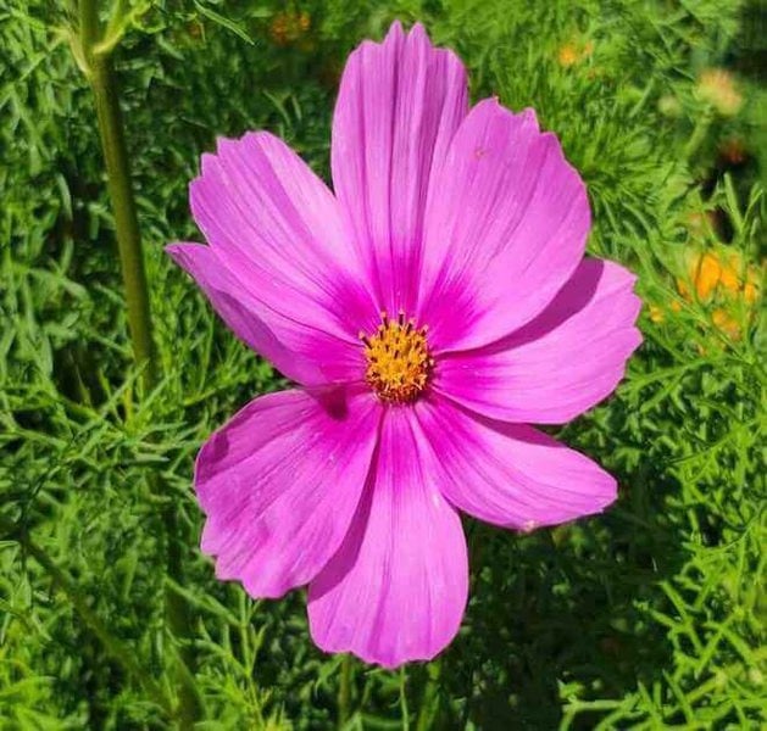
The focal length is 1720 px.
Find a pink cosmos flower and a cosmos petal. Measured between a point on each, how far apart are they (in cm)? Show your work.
Pink cosmos flower: pixel (403, 350), depth ≈ 22.0 cm
Cosmos petal: pixel (393, 151), depth ≈ 21.6 cm
Offset across the image ≈ 2.5 cm
Depth offset = 22.0 − 21.6 = 0.4 cm
Total distance = √(offset across the image² + depth offset²) = √(2.5² + 0.4²) = 2.5 cm
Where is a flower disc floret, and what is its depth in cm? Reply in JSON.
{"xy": [398, 360], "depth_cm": 22.0}
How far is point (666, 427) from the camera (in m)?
0.273
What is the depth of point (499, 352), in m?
0.217
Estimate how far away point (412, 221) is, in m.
0.221
